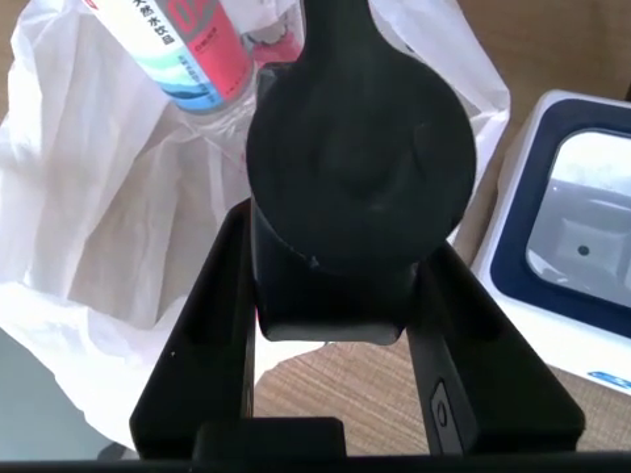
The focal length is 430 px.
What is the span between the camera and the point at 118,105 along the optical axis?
277mm

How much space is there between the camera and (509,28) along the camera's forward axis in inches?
11.39

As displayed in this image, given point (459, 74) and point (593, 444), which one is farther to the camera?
point (593, 444)

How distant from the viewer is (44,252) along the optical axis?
0.886 feet

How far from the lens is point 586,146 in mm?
190

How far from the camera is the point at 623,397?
0.215m

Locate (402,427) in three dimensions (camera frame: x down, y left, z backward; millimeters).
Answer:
(100, -45, -226)

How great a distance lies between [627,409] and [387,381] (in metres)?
0.112

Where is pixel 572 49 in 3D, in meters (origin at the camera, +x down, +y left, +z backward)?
(-0.117, -0.160, -0.276)

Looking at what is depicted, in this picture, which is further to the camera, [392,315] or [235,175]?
[235,175]

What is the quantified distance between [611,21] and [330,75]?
29.7 cm

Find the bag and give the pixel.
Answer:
(91, 263)

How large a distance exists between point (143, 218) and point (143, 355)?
0.122 metres

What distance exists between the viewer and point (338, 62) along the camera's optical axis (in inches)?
2.72

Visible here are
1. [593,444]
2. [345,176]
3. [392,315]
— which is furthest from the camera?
[593,444]

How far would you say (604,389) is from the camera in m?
0.217

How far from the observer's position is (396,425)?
22.7 centimetres

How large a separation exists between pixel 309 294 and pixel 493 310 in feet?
0.125
